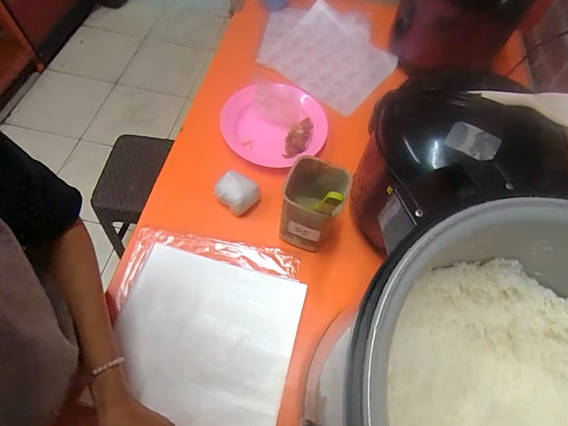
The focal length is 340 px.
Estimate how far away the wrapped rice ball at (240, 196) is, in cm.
63.7
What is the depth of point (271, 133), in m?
0.722
